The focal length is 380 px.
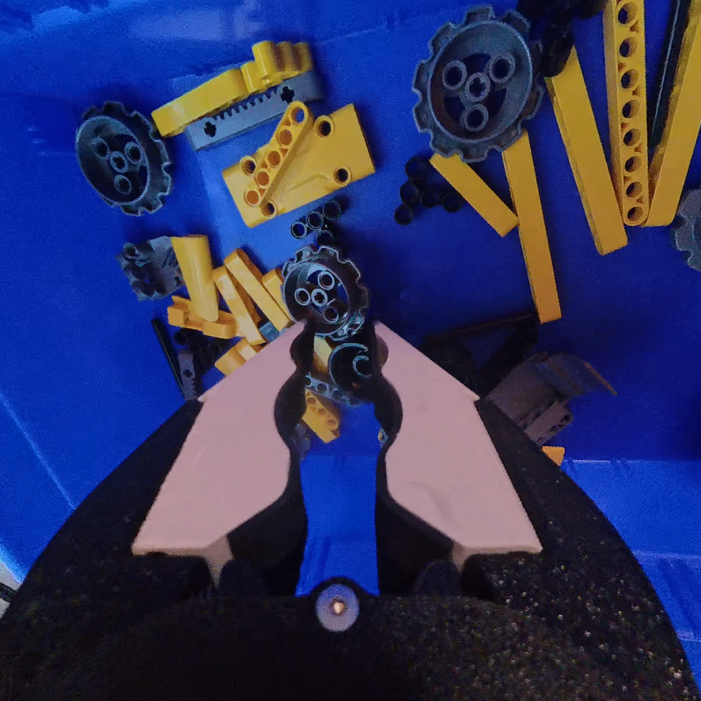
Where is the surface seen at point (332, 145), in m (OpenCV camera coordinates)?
(-0.006, -0.073, 0.140)

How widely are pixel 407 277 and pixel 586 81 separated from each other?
0.08 m

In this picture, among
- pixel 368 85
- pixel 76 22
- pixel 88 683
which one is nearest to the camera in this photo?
pixel 88 683

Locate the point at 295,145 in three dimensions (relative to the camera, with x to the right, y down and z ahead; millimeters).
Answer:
(-19, -72, 136)

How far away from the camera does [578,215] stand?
0.14 m

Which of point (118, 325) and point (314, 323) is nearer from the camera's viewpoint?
point (314, 323)

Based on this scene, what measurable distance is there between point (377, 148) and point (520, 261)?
2.76 inches

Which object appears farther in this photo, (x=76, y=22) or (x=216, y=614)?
(x=76, y=22)

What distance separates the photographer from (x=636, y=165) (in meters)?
0.13

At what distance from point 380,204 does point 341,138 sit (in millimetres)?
27

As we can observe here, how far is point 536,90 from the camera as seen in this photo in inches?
4.83

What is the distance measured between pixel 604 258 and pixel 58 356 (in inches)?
8.41

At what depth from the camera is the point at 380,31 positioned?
0.13m

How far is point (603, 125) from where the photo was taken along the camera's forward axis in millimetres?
130

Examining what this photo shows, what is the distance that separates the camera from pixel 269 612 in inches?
1.97

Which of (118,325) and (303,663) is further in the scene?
(118,325)

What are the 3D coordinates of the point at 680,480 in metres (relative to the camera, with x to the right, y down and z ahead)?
(0.148, 0.058, 0.169)

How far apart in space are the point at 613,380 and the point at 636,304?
0.04 metres

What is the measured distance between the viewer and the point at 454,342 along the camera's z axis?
0.17 m

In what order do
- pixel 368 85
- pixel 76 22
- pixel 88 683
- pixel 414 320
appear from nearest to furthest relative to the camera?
pixel 88 683
pixel 76 22
pixel 368 85
pixel 414 320

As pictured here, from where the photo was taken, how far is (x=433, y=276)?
0.16 m

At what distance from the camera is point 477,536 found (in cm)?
6.4
